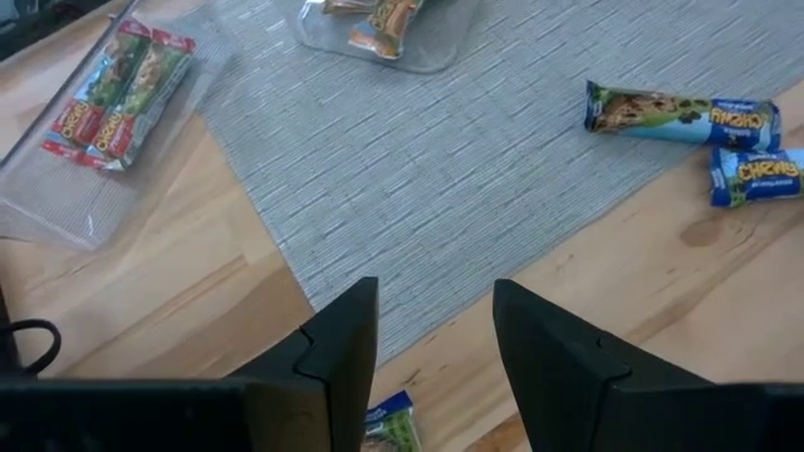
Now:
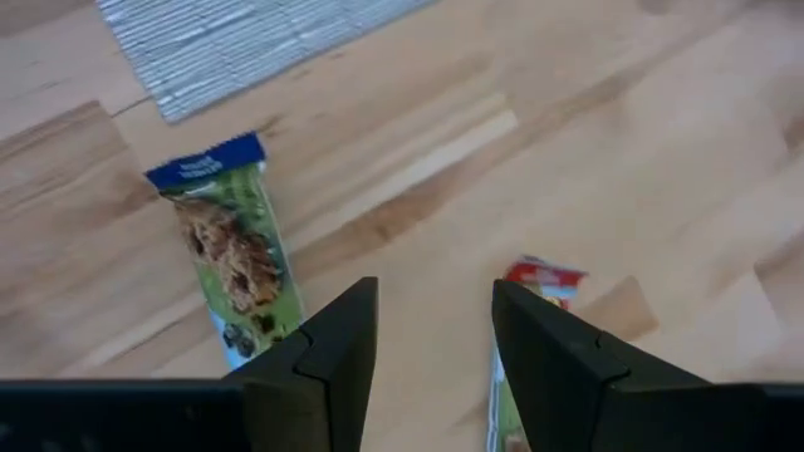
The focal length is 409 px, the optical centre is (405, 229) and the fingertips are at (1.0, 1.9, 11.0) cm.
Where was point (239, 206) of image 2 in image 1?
[398, 441]
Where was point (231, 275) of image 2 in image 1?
out of view
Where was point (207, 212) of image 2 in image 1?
[379, 446]
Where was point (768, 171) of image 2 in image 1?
out of view
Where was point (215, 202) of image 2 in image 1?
[383, 439]
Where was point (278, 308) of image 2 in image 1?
out of view
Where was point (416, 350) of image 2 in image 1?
out of view
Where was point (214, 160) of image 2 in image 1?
[382, 409]
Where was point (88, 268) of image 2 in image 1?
out of view
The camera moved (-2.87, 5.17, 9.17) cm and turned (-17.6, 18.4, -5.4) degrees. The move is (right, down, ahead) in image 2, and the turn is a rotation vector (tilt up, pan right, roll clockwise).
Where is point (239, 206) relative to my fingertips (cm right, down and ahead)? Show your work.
Match in image 1: (398, 441)
Lens distortion: small
Without the rotation = (398, 441) rotated by (17.6, -18.4, 5.4) degrees = (254, 299)
Parallax in y = 299 - 206 = 93 px
Pixels from centre = 299 - 229 = 70 px
Depth = (focal length * move down - pixels from centre * move ahead) / parallax = (409 * 5.17 - 70 * 9.17) / 93 = (2114.53 - 641.9) / 93 = 1472.63 / 93 = 15.8 cm
Right of the camera = (x - centre x) * depth / focal length = (239 - 405) * 15.8 / 409 = -6.4 cm
Down from the camera = (y - centre y) * depth / focal length = (206 - 229) * 15.8 / 409 = -0.9 cm
Offset = (right, down, depth) - fingertips = (-6.4, -0.9, 15.8) - (1.0, 1.9, 11.0) = (-7.4, -2.8, 4.8) cm
If I closed now, would that point be between the fingertips? no
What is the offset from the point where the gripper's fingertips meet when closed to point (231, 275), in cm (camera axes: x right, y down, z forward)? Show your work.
Match in image 1: out of view, so can't triangulate
Depth by eye ≈ 14.9 cm
Right of the camera = (x - centre x) * depth / focal length = (231 - 405) * 14.9 / 409 = -6.3 cm
Down from the camera = (y - centre y) * depth / focal length = (275 - 229) * 14.9 / 409 = 1.7 cm
Offset = (right, down, depth) - fingertips = (-6.3, 1.7, 14.9) - (1.0, 1.9, 11.0) = (-7.3, -0.2, 3.9) cm
If I closed now, would that point be between the fingertips? no
